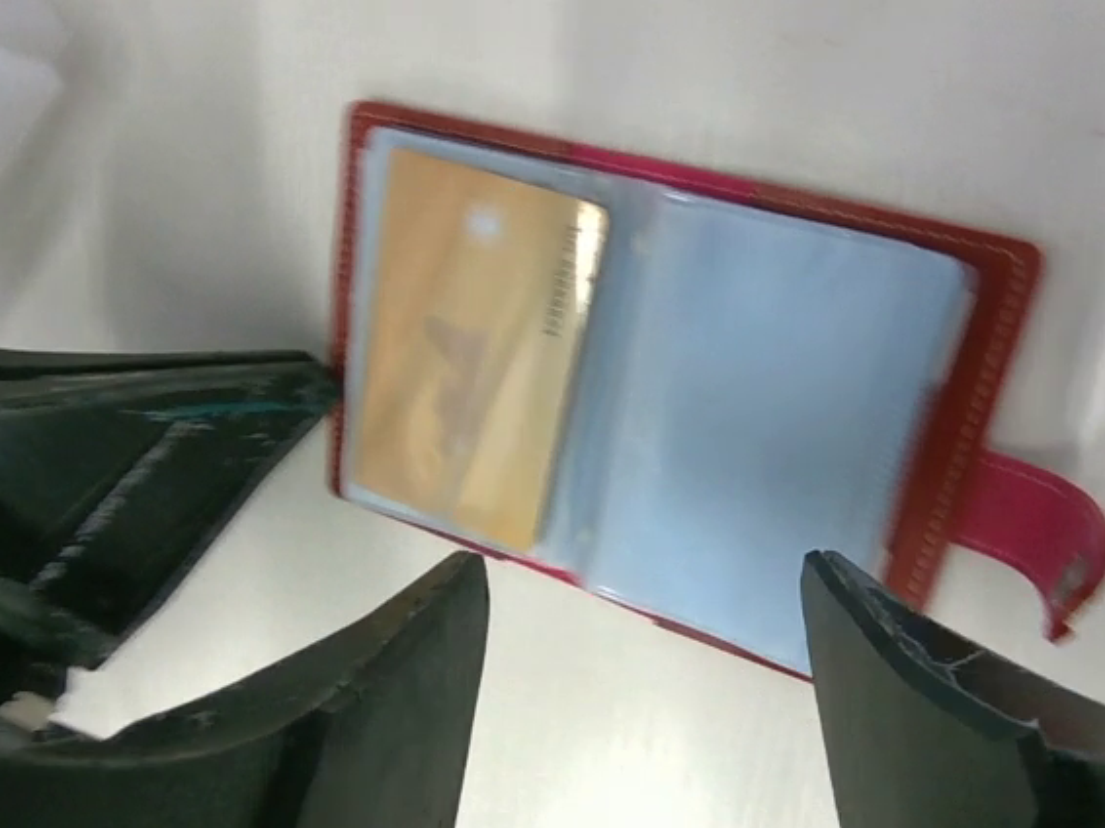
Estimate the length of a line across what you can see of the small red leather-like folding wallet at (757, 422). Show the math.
Physical span ≈ 18.1 cm
Edge pixels: (331, 334), (1077, 489)
Span in the image = √((1077 - 331)² + (489 - 334)²) = 762 px
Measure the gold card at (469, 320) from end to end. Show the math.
Physical span ≈ 8.6 cm
Edge pixels: (426, 514), (502, 177)
Span in the image = √((502 - 426)² + (514 - 177)²) = 345 px
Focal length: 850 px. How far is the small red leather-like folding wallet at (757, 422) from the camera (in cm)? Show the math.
Depth = focal length · physical span / span in the image = 850 · 18.1 / 762 = 20.2 cm
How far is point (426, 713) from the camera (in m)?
0.11
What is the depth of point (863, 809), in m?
0.11
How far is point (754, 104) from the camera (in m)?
0.17
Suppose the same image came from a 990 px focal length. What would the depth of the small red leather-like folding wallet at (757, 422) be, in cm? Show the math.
Depth = focal length · physical span / span in the image = 990 · 18.1 / 762 = 23.5 cm
